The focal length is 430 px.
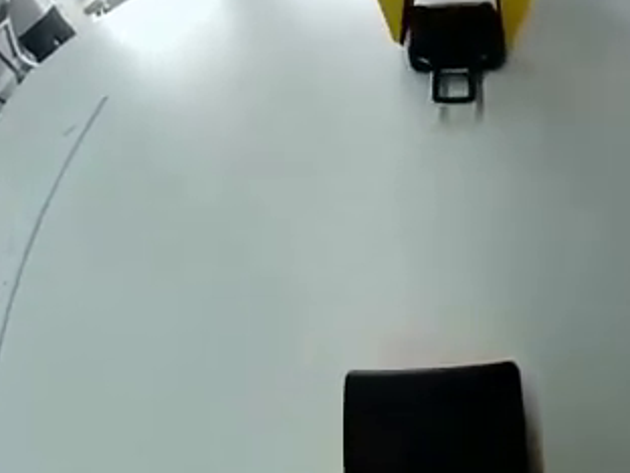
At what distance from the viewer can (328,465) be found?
0.126 m

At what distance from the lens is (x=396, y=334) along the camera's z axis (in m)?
0.142

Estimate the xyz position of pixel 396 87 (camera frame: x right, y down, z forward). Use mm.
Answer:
(38, -79, 213)

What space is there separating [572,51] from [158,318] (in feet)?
0.828

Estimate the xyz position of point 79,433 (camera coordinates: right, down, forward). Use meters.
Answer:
(-0.122, 0.084, 0.173)

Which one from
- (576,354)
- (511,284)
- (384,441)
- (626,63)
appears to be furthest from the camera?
(626,63)

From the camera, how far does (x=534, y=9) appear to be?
0.229 meters

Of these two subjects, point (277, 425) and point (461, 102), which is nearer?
point (277, 425)

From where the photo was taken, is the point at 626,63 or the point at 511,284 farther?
the point at 626,63

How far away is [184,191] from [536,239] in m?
0.174

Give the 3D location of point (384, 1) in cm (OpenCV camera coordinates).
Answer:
(2.9, -13.5, 21.6)

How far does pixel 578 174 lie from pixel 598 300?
0.189 feet

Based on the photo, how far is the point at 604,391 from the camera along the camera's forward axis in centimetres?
10.6

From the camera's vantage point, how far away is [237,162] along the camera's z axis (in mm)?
221

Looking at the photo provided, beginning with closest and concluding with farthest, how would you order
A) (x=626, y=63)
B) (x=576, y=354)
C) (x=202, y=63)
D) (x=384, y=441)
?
(x=384, y=441) → (x=576, y=354) → (x=626, y=63) → (x=202, y=63)

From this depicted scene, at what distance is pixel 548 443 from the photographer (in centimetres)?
10.5

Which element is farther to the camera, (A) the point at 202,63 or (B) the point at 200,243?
(A) the point at 202,63

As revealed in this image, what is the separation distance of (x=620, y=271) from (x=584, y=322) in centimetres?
2.6

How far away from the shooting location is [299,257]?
0.173m

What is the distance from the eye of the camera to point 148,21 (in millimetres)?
452

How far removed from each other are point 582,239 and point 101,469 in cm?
22.5

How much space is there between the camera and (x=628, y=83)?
0.172m
